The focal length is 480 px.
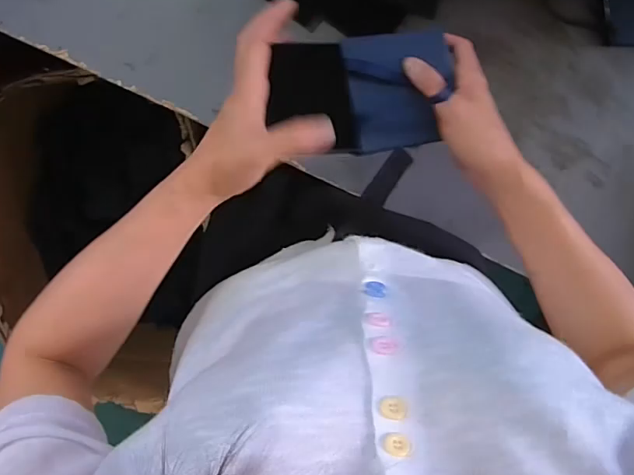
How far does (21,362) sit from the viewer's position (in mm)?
303

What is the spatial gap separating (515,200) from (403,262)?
102 mm

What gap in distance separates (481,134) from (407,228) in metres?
0.228

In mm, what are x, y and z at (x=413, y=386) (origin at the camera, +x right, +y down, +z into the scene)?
(46, 72, 220)

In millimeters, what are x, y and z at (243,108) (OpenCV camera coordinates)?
(-51, -89, 323)

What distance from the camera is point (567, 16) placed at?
0.493 metres

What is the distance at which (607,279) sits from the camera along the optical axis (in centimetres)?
34.5

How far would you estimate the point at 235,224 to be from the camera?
0.516 meters

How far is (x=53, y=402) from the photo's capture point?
26.1 cm

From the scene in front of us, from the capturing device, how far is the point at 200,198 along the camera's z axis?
13.13 inches

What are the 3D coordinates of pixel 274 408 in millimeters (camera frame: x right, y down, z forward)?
(-18, 76, 203)

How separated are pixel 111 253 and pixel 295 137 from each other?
156mm

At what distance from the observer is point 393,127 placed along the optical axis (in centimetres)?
36.2

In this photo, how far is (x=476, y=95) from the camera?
347mm

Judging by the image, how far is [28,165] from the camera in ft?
3.315
